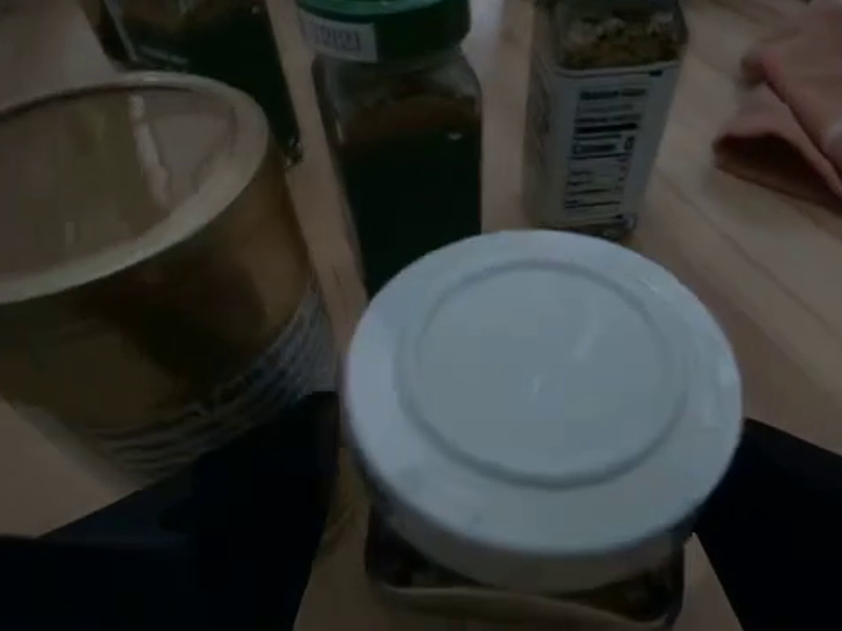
Question: Does the round lid at (545, 399) fail to be nearer the lens than the green-lidded jar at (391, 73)?
Answer: no

Question: Would nudging the round lid at (545, 399) rightward in the camera's view give it more room from the green-lidded jar?
Answer: yes

Question: Does nudging the round lid at (545, 399) on its left side, as the camera sees it, move it farther or closer, relative to the green-lidded jar?
Answer: farther

Question: If a background remover erased everything farther away than the nearer of the dark green lid at (360, 29) and the round lid at (545, 399), would the dark green lid at (360, 29) be erased?
Answer: yes

